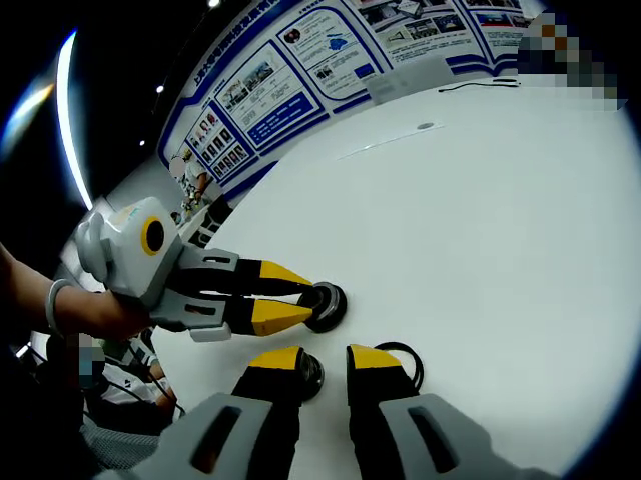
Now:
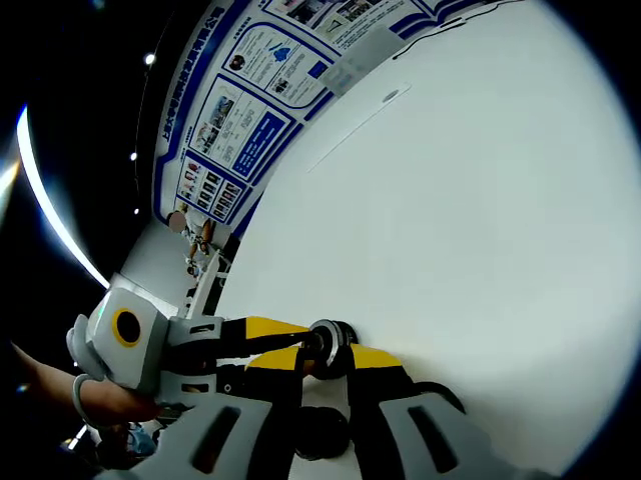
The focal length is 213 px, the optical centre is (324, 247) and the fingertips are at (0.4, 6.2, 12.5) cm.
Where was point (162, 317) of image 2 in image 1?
[179, 240]
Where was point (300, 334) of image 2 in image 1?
[305, 286]
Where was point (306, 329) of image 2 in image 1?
[311, 284]
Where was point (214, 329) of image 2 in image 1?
[230, 263]
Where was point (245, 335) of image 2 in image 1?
[259, 274]
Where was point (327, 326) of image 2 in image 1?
[328, 288]
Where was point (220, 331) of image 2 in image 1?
[235, 266]
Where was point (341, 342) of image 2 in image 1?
[337, 304]
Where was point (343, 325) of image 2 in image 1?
[340, 292]
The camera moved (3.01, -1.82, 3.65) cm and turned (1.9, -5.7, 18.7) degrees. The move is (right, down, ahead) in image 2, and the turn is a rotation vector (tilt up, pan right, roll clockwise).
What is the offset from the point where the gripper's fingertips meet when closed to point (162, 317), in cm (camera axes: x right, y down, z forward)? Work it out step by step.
Match in image 1: (179, 240)
Lens distortion: too large to triangulate
Depth by eye ~ 13.8 cm
Right of the camera ~ -14.0 cm
Down from the camera ~ 6.1 cm
Offset = (right, down, depth) - fingertips = (-14.0, 6.1, 13.8) - (0.4, 6.2, 12.5) = (-14.4, -0.1, 1.3) cm
Between the fingers? no
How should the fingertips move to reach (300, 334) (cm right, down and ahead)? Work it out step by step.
Match in image 1: (305, 286)
Lens distortion: small
Corrected for the turn = (305, 286) rotated by (-1.9, 5.7, -18.7) degrees = (341, 294)
Parallax in x = 341 - 300 = 41 px
Pixels from centre = 341 - 324 = 17 px
Depth = (focal length * move right - pixels from centre * move ahead) / parallax = (213 * 3.01 - 17 * 3.65) / 41 = (641.13 - 62.05) / 41 = 579.08 / 41 = 14.1 cm
Right of the camera ~ -1.7 cm
Down from the camera ~ 6.1 cm
Offset = (right, down, depth) - fingertips = (-1.7, 6.1, 14.1) - (0.4, 6.2, 12.5) = (-2.1, -0.1, 1.6) cm
Between the fingers? no
